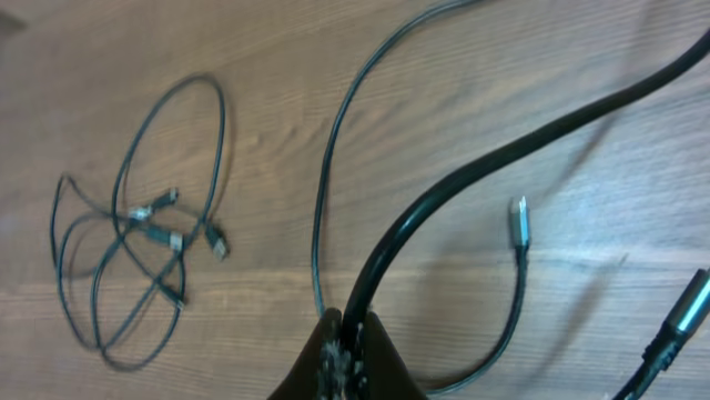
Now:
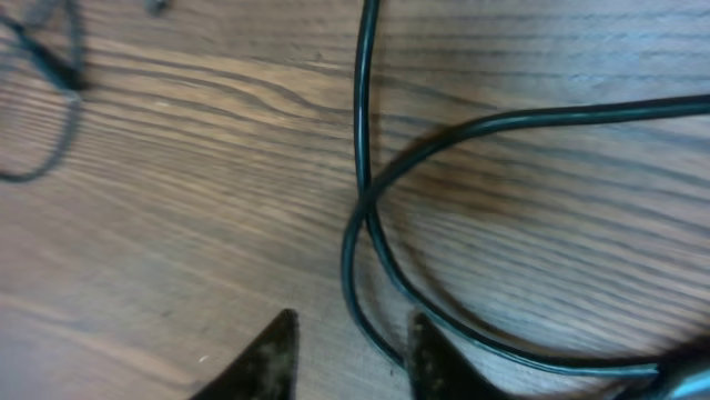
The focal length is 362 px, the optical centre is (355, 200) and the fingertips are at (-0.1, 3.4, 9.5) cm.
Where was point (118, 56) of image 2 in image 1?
[202, 284]
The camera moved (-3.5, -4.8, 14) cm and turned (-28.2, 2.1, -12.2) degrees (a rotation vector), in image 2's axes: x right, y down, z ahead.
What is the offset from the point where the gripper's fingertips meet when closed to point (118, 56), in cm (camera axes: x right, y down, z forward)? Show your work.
Match in image 1: (202, 284)
Lens distortion: small
Without the rotation = (202, 284) rotated by (28.2, -2.1, 12.2) degrees = (186, 65)
Parallax in x = 186 - 118 = 68 px
Pixels from centre = 186 - 355 = -169 px
Depth = (focal length * move right - pixels from centre * move ahead) / parallax = (362 * (-3.5) - (-169) * 14) / 68 = (-1267 - (-2366)) / 68 = 1099 / 68 = 16.2 cm
Right of the camera: about -10.8 cm
Down from the camera: about -6.6 cm
Offset = (right, down, depth) - fingertips = (-10.8, -6.6, 16.2) - (-0.1, 3.4, 9.5) = (-10.7, -10.0, 6.7) cm
Would the fingertips close on that exact spot? no
